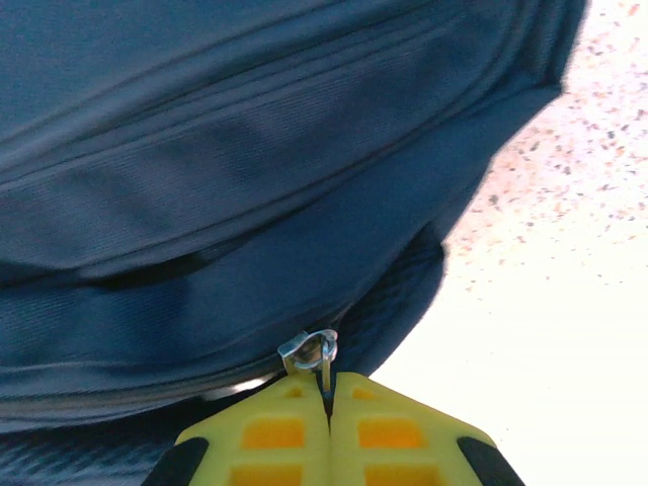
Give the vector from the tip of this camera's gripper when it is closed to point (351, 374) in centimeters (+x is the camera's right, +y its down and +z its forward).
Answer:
(0.4, -0.6, -0.5)

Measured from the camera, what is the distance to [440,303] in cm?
16.4

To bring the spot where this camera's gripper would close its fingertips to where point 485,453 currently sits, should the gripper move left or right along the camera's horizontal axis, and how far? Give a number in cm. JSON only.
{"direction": "right", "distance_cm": 2.2}

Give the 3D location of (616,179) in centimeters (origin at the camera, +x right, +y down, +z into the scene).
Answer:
(12.5, -2.9, 16.8)

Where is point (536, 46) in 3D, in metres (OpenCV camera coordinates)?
(0.080, -0.077, 0.149)

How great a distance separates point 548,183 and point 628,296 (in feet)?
0.207

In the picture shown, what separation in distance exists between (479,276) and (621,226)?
0.068 metres

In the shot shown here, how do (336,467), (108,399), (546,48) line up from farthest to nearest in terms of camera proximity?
1. (546,48)
2. (108,399)
3. (336,467)

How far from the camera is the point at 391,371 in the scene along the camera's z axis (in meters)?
0.164

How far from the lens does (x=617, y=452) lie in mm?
178

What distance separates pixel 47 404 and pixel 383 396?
8.2 cm

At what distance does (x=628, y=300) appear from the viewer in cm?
17.3

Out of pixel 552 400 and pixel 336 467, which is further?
pixel 552 400

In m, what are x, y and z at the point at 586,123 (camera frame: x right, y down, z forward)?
(0.110, -0.052, 0.165)

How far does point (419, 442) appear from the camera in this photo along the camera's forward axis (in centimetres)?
6.3

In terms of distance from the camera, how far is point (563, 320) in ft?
0.560

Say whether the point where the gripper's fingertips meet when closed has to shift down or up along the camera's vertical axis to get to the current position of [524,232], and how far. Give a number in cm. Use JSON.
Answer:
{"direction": "up", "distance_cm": 4.1}

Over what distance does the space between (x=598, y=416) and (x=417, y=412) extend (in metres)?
0.156

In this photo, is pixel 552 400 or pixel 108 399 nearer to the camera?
pixel 108 399

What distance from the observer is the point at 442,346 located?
0.166 meters

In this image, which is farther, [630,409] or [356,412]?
[630,409]

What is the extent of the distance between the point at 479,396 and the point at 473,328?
30mm

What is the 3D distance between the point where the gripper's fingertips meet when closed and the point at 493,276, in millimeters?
103

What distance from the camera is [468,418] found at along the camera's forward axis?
0.169 metres

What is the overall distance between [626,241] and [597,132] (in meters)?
0.049

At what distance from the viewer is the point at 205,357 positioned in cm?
10.1

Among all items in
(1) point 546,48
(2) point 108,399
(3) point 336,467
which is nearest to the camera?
(3) point 336,467
